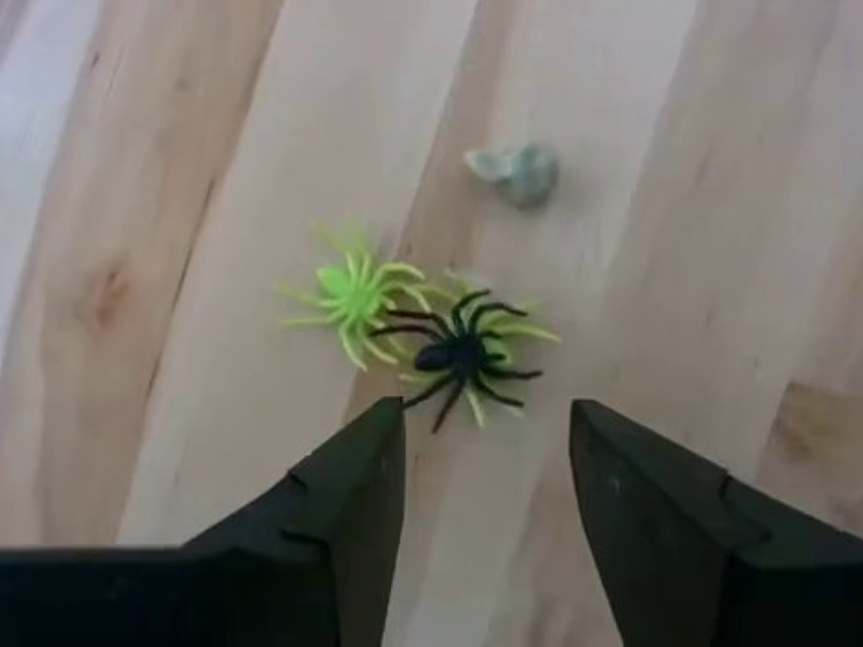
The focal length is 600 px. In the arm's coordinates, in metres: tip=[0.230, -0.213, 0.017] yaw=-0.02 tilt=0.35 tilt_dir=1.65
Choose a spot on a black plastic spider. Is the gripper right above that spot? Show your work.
Black plastic spider: at (456, 354)
Going straight down, the gripper lands at: (484, 407)
Error right in the image ~ -0.006 m
Error up in the image ~ 0.012 m
Image right, in the arm's axes = (cos(yaw), sin(yaw)) = (cos(-0.02), sin(-0.02)) = (1.000, -0.020)
Image up, in the arm's axes = (-sin(yaw), cos(yaw)) = (0.020, 1.000)
Move = error right * image right + error up * image up = -0.006 * (1.000, -0.020) + 0.012 * (0.020, 1.000) = (-0.006, 0.012) m
Target = tip + move = (0.230, -0.213) + (-0.006, 0.012) = (0.224, -0.201) m
Length of the move = sqrt((-0.006)**2 + 0.012**2) = 0.013 m
Lined up (within 0.02 m)? 0.013 < 0.02, so yes
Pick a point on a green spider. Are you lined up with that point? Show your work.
Green spider: at (366, 284)
Going straight down, the gripper lands at: (484, 407)
Error right in the image ~ -0.026 m
Error up in the image ~ 0.027 m
Image right, in the arm's axes = (cos(yaw), sin(yaw)) = (cos(-0.02), sin(-0.02)) = (1.000, -0.020)
Image up, in the arm's axes = (-sin(yaw), cos(yaw)) = (0.020, 1.000)
Move = error right * image right + error up * image up = -0.026 * (1.000, -0.020) + 0.027 * (0.020, 1.000) = (-0.025, 0.028) m
Target = tip + move = (0.230, -0.213) + (-0.025, 0.028) = (0.205, -0.185) m
Length of the move = sqrt((-0.025)**2 + 0.028**2) = 0.038 m
Lined up (within 0.02 m)? 0.038 >= 0.02, so no
